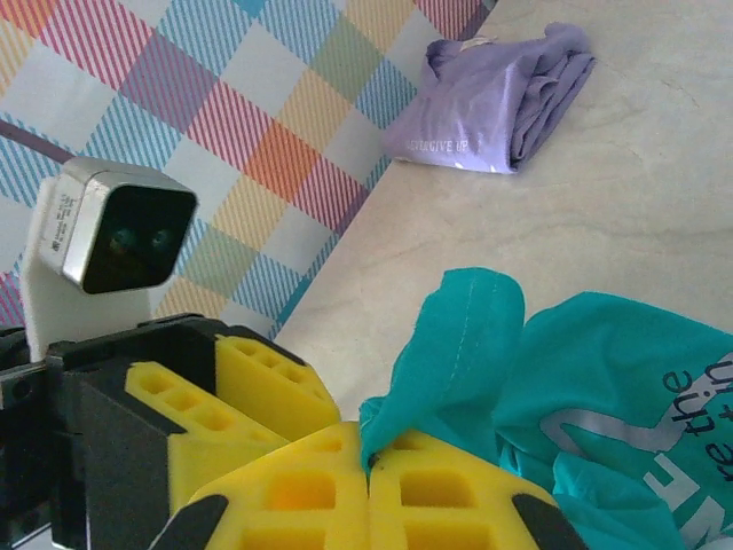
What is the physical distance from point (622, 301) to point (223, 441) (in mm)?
252

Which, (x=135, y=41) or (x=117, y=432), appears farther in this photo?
(x=135, y=41)

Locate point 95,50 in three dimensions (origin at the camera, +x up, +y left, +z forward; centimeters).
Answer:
(26.0, 30.6, 51.3)

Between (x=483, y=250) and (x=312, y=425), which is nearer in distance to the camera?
(x=312, y=425)

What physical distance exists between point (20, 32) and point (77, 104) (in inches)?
3.20

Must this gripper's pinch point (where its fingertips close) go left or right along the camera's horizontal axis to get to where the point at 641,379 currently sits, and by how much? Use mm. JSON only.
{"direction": "right", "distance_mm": 162}

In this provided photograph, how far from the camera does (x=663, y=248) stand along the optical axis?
321 mm

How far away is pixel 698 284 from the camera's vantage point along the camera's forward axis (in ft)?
0.966

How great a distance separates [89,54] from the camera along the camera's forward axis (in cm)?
51.2

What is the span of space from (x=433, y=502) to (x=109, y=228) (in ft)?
0.426

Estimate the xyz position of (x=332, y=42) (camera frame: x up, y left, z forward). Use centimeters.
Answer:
(32.8, 4.0, 62.9)

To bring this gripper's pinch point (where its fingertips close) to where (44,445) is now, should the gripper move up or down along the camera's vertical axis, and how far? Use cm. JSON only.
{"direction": "down", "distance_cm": 1.9}

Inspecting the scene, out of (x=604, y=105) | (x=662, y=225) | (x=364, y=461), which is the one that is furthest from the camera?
(x=604, y=105)

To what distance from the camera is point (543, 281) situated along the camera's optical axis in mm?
383

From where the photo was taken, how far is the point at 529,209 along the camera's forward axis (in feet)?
1.407

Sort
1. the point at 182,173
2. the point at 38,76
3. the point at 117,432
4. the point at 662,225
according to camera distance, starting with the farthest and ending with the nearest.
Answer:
the point at 182,173 → the point at 38,76 → the point at 662,225 → the point at 117,432

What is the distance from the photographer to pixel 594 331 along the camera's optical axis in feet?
0.912

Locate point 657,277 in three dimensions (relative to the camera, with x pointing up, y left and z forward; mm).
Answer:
(-1, -210, 315)

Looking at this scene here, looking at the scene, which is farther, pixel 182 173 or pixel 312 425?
pixel 182 173

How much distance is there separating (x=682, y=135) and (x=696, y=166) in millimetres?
35

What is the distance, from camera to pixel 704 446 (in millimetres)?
238

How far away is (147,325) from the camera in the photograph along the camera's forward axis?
7.19 inches

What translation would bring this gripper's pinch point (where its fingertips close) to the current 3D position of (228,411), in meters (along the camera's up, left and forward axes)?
(-0.007, 0.043, 0.047)

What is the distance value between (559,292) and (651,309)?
0.101 m

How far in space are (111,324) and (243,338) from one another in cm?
5.1

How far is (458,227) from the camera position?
0.492m

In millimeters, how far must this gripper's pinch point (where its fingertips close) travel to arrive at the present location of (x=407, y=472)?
24
